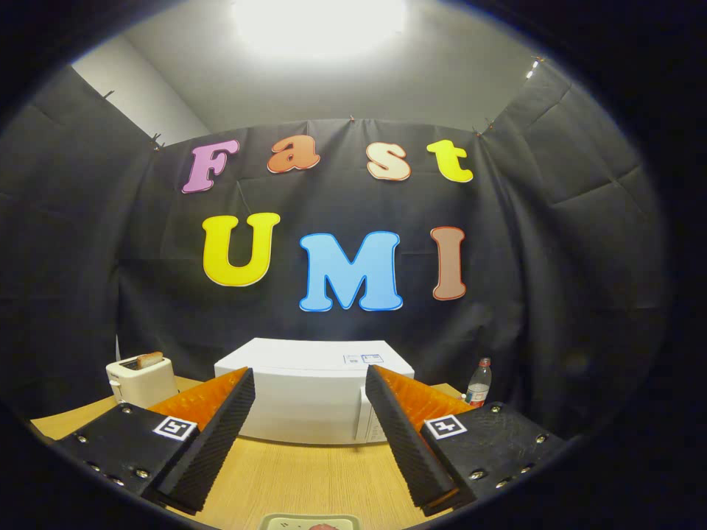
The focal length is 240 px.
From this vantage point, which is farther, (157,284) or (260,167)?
(260,167)

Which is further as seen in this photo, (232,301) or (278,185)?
(278,185)

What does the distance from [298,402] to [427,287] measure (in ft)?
1.938

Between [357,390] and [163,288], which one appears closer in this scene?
[357,390]

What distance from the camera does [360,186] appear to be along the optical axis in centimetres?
87.6

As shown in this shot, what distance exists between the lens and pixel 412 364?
749 millimetres

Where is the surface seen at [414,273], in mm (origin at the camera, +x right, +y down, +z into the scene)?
(210, 32, 811)

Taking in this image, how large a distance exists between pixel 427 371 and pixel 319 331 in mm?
416

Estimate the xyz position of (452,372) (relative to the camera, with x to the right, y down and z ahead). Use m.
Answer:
(0.377, 0.435, 0.742)

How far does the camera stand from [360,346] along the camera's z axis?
59.6 cm

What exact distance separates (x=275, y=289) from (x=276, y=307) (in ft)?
0.227

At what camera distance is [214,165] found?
0.869 meters

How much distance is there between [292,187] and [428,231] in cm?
54.4

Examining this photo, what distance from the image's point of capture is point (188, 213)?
2.650 ft

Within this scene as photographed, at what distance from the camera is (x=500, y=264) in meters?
0.811

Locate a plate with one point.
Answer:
(285, 521)

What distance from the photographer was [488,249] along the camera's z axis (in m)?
0.827

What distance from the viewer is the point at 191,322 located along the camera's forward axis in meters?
0.713
